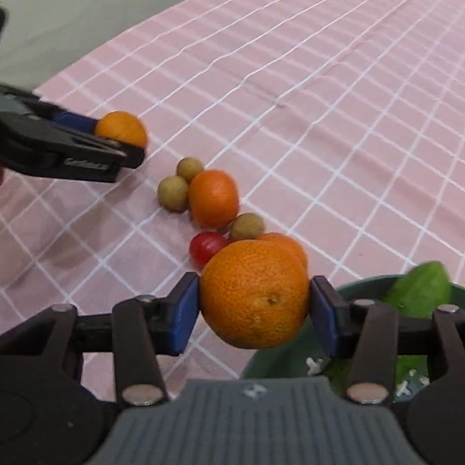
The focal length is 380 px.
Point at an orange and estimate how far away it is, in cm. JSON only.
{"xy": [254, 290], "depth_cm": 12.9}
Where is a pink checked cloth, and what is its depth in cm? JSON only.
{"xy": [379, 107], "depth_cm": 40.3}
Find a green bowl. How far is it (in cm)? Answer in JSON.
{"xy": [286, 359], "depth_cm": 19.4}
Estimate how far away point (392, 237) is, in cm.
30.9
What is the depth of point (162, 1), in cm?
52.5
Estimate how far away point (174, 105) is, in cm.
37.5
